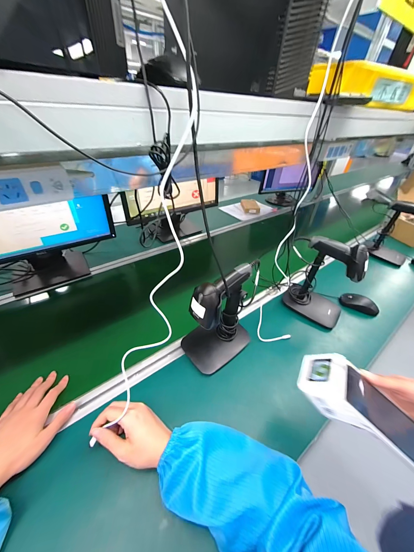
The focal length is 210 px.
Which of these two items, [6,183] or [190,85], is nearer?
[190,85]

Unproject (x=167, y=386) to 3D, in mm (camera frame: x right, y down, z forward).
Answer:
(-91, 254, 488)

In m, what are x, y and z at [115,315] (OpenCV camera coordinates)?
(-0.408, 0.175, 0.944)

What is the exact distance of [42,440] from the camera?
1.235 feet

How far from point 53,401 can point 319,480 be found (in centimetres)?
118.5

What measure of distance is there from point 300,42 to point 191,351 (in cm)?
63.6

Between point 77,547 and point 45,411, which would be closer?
point 77,547

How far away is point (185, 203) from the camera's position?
99.6cm

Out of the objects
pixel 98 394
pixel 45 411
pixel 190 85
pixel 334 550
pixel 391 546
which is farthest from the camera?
pixel 391 546

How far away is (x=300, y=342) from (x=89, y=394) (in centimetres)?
54.2

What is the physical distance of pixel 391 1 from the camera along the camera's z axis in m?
0.329

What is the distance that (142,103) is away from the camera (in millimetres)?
252

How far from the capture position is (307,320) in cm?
66.5

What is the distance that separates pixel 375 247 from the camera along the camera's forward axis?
1005mm

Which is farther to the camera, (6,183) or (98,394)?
(98,394)

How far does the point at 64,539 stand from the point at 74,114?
57.5 centimetres

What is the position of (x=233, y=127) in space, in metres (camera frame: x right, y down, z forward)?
(0.058, -0.326, 0.461)

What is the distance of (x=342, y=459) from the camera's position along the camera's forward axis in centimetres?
91.7

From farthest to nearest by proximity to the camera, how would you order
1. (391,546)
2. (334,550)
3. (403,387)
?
(391,546)
(403,387)
(334,550)

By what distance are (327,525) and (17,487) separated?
1.498 feet

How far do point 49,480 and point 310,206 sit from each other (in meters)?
1.852

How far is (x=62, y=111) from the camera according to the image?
203mm

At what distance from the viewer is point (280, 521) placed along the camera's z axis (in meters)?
0.283
